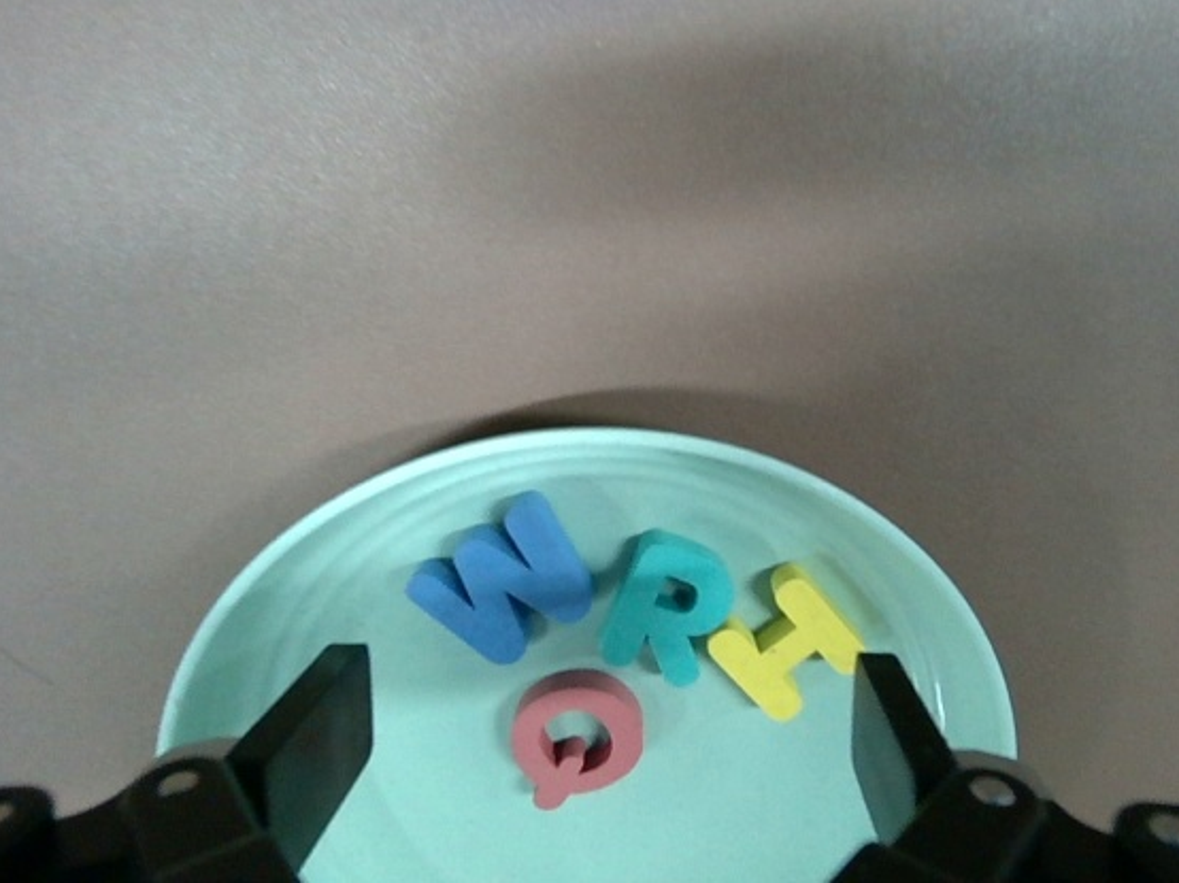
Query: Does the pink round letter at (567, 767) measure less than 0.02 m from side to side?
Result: Nope.
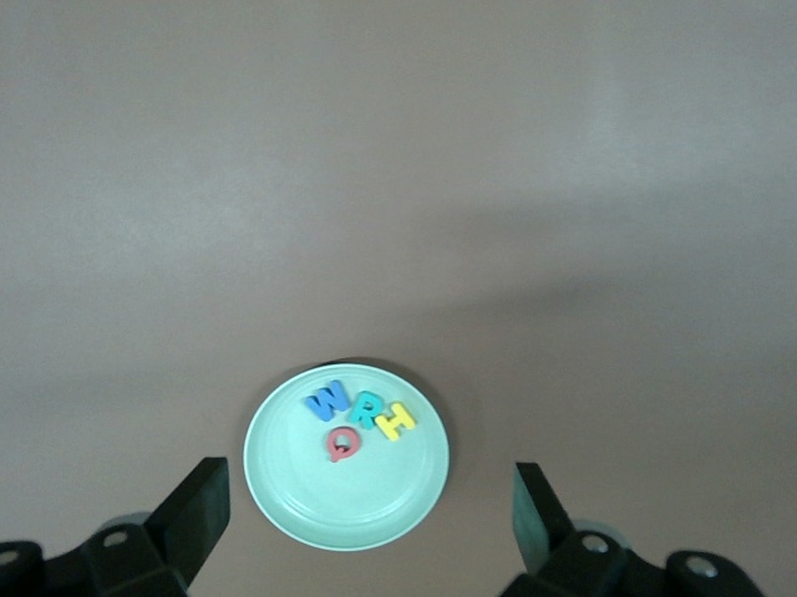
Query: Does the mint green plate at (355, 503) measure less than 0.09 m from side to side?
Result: Nope.
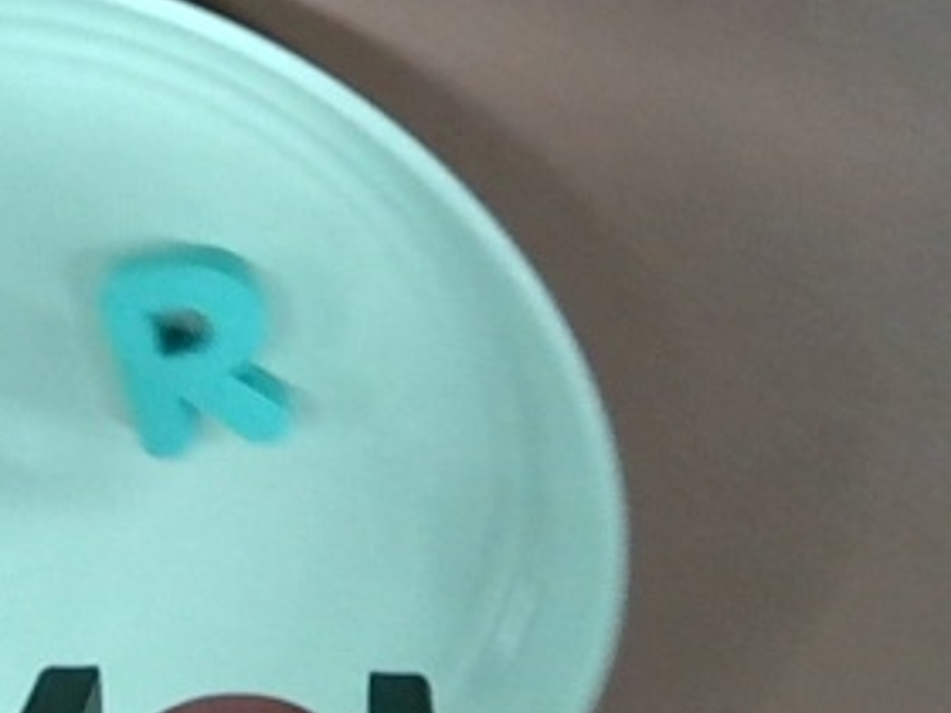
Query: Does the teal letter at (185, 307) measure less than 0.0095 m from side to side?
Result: Nope.
